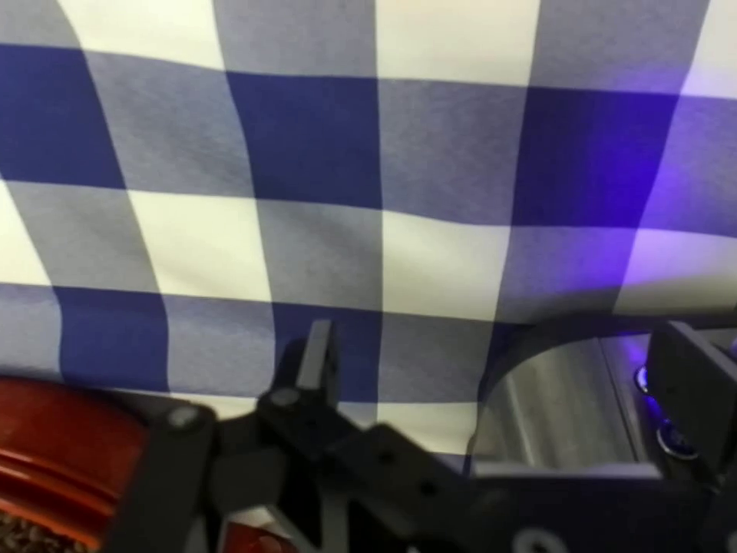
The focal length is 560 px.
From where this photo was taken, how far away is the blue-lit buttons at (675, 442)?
Approximately 0.145 m.
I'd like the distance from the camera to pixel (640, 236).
Approximately 0.173 m.
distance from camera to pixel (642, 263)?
Approximately 0.179 m.
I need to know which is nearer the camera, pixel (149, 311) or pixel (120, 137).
Pixel (120, 137).
